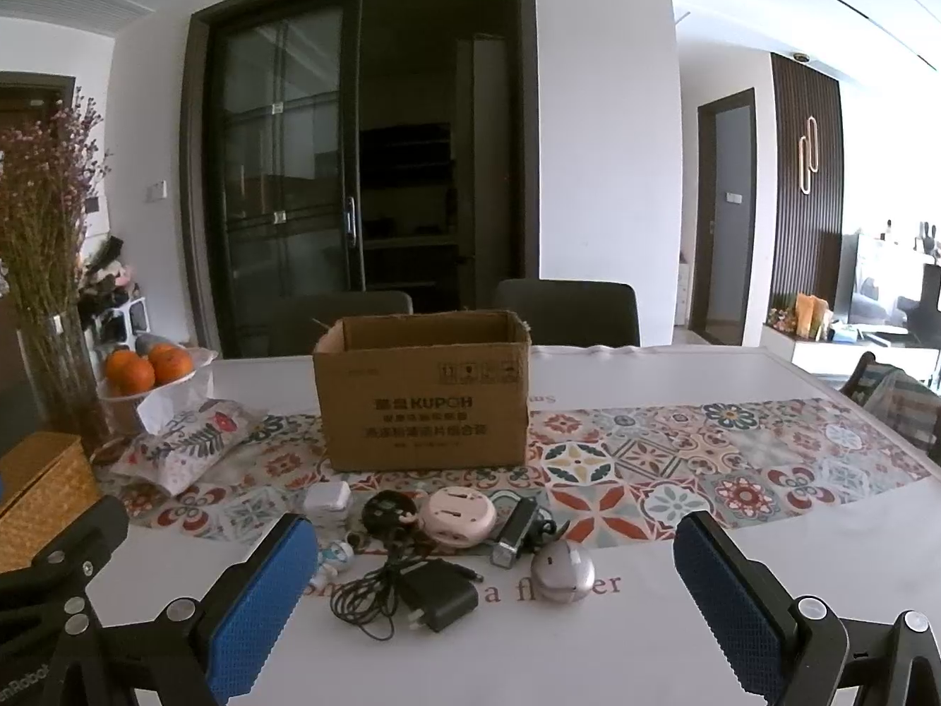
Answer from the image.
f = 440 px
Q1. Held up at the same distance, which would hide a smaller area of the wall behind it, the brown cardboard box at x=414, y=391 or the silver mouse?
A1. the silver mouse

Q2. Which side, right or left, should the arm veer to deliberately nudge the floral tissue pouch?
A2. left

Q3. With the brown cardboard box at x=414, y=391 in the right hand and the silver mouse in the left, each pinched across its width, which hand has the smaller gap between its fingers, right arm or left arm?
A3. left arm

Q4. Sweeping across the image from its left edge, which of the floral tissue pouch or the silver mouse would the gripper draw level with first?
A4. the floral tissue pouch

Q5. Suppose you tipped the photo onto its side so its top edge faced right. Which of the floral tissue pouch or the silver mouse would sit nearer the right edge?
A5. the floral tissue pouch

